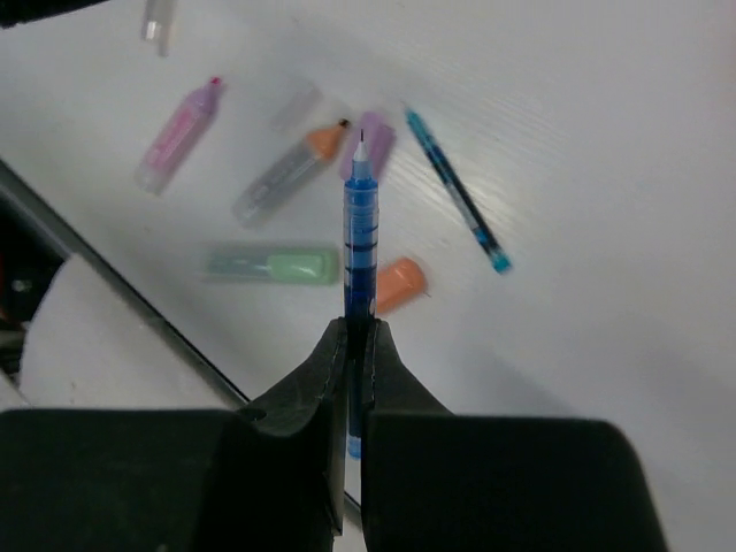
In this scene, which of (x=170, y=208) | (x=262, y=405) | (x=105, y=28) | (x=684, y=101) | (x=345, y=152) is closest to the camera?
(x=262, y=405)

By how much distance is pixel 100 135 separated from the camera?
37.7 centimetres

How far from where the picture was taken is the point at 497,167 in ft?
0.873

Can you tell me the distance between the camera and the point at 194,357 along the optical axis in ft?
1.115

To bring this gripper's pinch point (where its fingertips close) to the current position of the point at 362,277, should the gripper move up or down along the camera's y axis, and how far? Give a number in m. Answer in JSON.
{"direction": "up", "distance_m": 0.018}

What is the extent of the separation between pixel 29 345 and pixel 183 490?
468mm

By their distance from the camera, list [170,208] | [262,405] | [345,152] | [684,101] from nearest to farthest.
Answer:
[262,405], [684,101], [345,152], [170,208]

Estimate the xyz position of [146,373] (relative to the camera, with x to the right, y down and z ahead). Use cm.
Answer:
(-17.8, 7.7, 34.4)

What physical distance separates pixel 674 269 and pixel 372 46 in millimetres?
225

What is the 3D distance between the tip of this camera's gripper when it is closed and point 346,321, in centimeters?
1.1

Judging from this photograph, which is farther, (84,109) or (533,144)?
(84,109)

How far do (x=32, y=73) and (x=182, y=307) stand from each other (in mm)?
274

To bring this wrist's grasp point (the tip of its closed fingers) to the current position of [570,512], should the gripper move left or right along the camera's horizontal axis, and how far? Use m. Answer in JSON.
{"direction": "right", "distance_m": 0.018}

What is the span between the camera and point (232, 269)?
1.051 ft

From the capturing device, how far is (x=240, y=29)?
13.04 inches

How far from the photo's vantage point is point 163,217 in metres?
0.351

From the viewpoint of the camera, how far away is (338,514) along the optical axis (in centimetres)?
8.6

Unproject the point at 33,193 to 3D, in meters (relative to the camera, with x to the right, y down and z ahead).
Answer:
(-0.316, -0.072, 0.409)

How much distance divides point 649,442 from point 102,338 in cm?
38.7

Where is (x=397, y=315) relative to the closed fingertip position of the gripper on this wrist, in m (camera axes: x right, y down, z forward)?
(0.018, 0.008, 0.136)

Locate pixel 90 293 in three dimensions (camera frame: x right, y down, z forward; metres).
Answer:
(-0.236, 0.017, 0.367)

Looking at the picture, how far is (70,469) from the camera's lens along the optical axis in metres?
0.031

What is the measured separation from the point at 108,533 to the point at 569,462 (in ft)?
0.101

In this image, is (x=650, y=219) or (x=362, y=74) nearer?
(x=650, y=219)

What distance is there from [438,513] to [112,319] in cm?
39.4

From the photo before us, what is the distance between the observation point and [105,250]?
0.371 meters

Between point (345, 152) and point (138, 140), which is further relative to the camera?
point (138, 140)
